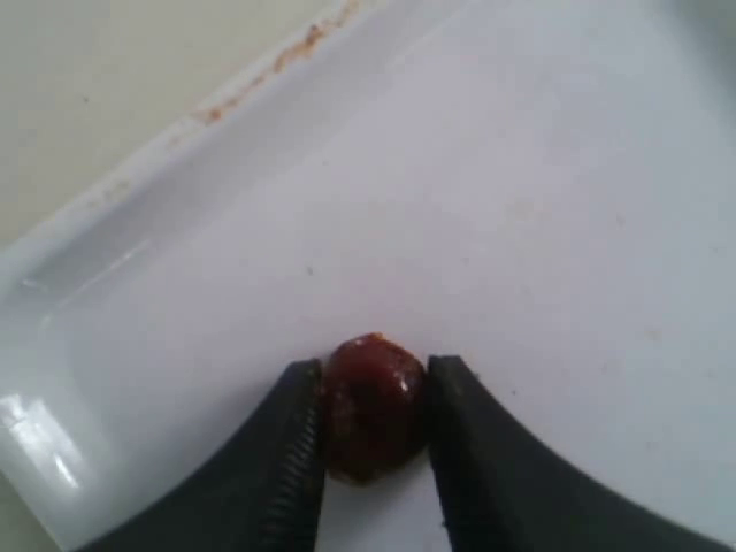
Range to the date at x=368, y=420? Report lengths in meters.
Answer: 0.112
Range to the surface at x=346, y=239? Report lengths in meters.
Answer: 0.125
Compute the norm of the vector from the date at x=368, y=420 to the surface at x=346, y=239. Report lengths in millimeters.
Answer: 38
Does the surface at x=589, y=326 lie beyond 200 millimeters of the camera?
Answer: No
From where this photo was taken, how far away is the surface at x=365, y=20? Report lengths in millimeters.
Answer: 118
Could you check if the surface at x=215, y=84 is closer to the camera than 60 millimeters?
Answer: No
